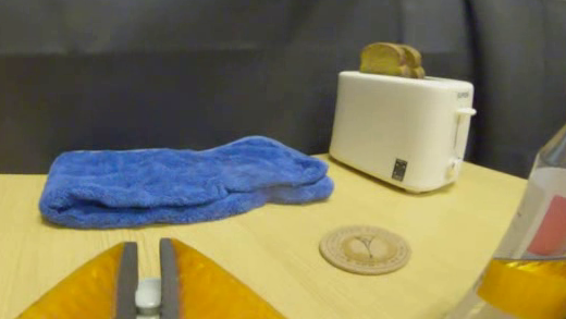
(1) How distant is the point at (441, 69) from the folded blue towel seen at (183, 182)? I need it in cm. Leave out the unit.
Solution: 76.3
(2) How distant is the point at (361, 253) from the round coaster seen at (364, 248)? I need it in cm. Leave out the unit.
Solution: 1.0
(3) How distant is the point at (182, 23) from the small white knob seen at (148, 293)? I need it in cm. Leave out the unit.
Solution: 46.6
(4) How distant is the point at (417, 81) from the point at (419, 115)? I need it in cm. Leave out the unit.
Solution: 5.5
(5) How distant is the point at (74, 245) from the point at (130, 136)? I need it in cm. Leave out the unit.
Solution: 23.6
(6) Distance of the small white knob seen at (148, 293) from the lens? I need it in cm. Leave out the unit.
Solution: 8.9
